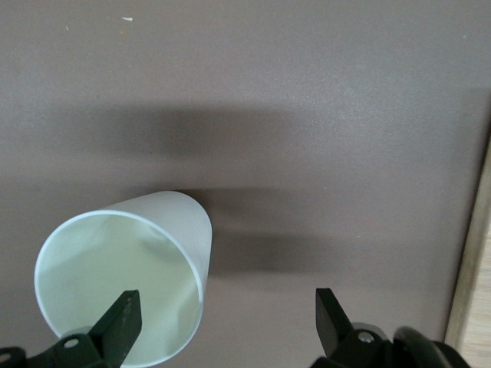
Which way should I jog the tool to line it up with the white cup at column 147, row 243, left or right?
left

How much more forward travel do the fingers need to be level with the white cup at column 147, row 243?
0.047 m

